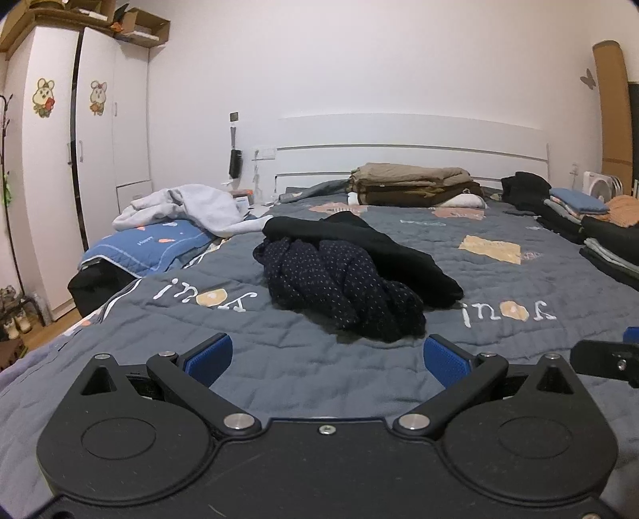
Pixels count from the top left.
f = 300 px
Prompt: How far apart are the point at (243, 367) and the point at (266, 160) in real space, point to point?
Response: 168.2 centimeters

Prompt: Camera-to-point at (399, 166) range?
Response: 138.4 centimeters

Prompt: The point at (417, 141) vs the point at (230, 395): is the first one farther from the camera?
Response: Yes

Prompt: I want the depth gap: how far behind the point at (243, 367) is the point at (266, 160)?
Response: 146.2 centimeters

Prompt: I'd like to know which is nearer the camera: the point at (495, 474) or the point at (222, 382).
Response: The point at (495, 474)

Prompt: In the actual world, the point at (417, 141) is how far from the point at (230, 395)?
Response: 163.4 centimeters

